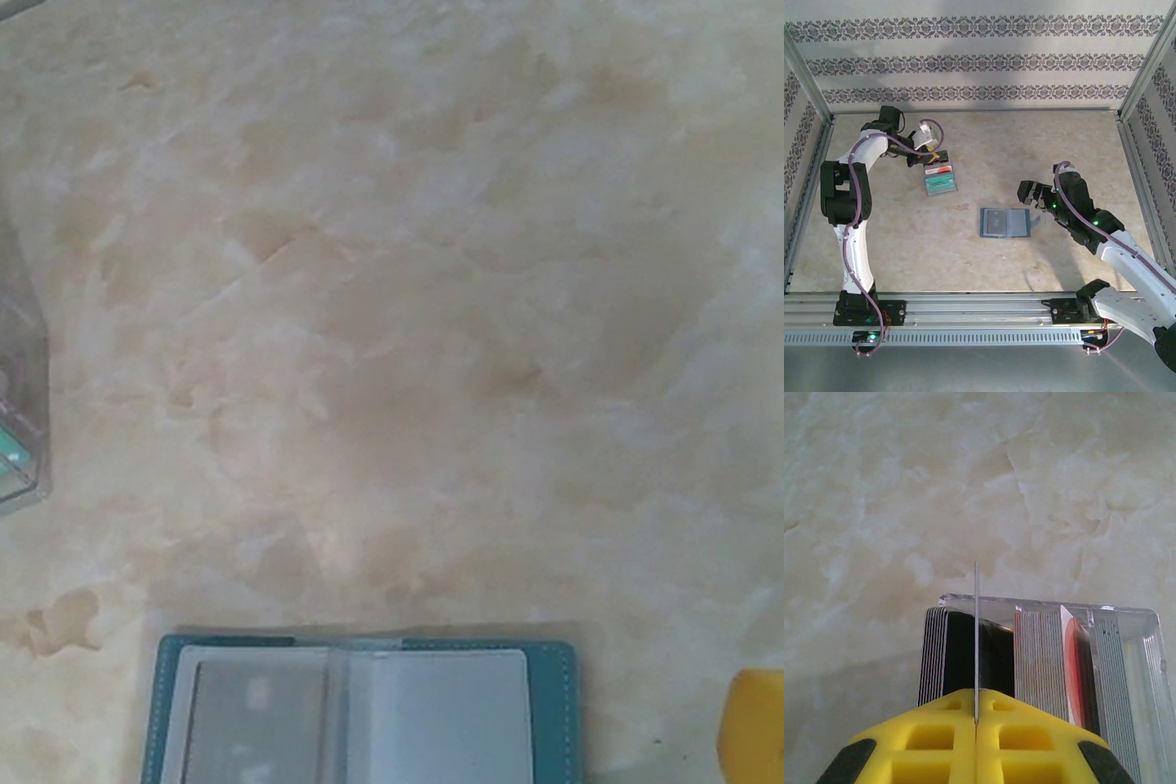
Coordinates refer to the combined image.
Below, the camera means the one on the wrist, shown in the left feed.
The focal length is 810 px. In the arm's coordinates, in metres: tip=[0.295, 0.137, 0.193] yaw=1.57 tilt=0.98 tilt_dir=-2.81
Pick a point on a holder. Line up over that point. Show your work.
Holder: at (487, 758)
Spot straight below the gripper: (584, 758)
Gap right in the picture ≈ -0.029 m
Gap up in the picture ≈ 0.001 m
Picture right, in the arm's axes = (cos(yaw), sin(yaw)) = (cos(1.57), sin(1.57)) = (0.001, 1.000)
Picture up, in the arm's axes = (-sin(yaw), cos(yaw)) = (-1.000, 0.001)
Move = gap right · picture right + gap up · picture up = -0.029 · (0.001, 1.000) + 0.001 · (-1.000, 0.001) = (-0.001, -0.029) m
Goal = tip + move = (0.295, 0.137) + (-0.001, -0.029) = (0.294, 0.108) m
Length of the move = √((-0.001)² + (-0.029)²) = 0.029 m
Lined up before moving (within 0.02 m)? 0.029 ≥ 0.02, so no
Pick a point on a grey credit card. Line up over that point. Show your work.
Grey credit card: at (252, 768)
Spot straight below the gripper: (584, 758)
Gap right in the picture ≈ -0.110 m
Gap up in the picture ≈ 0.000 m
Picture right, in the arm's axes = (cos(yaw), sin(yaw)) = (cos(1.57), sin(1.57)) = (0.001, 1.000)
Picture up, in the arm's axes = (-sin(yaw), cos(yaw)) = (-1.000, 0.001)
Move = gap right · picture right + gap up · picture up = -0.110 · (0.001, 1.000) + 0.000 · (-1.000, 0.001) = (0.000, -0.110) m
Goal = tip + move = (0.295, 0.137) + (0.000, -0.110) = (0.295, 0.027) m
Length of the move = √(0.000² + (-0.110)²) = 0.110 m
Lined up before moving (within 0.02 m)? 0.110 ≥ 0.02, so no
